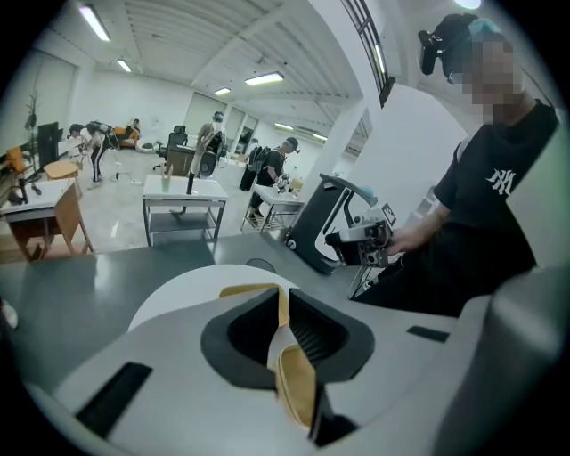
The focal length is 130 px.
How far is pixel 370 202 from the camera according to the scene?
1176 mm

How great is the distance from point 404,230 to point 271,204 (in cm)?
144.4

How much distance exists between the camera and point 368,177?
6.994 feet

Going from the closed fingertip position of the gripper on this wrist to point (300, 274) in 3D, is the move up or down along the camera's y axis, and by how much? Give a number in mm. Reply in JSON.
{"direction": "down", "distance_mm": 486}

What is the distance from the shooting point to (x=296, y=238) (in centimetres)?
166.5

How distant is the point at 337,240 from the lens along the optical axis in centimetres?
25.5

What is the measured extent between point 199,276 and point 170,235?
1202mm

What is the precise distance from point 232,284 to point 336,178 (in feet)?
4.585

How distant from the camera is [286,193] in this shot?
204.4 cm

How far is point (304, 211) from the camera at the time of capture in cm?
161.1

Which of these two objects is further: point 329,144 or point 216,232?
point 329,144

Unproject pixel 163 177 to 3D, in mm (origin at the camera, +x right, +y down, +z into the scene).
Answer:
(-852, -345, 732)

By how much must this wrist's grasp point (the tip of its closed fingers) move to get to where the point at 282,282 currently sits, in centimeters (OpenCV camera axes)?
(-1.2, 13.2, 31.2)

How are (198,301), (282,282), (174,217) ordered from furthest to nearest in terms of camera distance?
(174,217), (282,282), (198,301)

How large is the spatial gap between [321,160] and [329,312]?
2.124m

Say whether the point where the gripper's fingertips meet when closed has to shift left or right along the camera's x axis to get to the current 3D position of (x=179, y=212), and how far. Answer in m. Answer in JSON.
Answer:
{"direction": "left", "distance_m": 1.017}

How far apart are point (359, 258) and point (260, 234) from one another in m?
1.556

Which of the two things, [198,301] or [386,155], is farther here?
[386,155]

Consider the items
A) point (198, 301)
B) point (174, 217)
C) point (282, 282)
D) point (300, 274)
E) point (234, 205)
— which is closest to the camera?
point (198, 301)

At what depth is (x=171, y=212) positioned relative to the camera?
1100mm

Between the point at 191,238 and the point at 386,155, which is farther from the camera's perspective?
the point at 386,155

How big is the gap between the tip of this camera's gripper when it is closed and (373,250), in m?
0.266

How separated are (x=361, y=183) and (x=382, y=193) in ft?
1.384

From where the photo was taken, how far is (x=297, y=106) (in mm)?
3264

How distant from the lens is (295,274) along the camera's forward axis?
1.405m

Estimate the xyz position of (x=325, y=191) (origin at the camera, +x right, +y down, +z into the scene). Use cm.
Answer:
(46.1, -39.4, 143.4)

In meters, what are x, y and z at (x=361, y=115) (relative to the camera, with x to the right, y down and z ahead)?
(1.180, -1.704, 1.541)
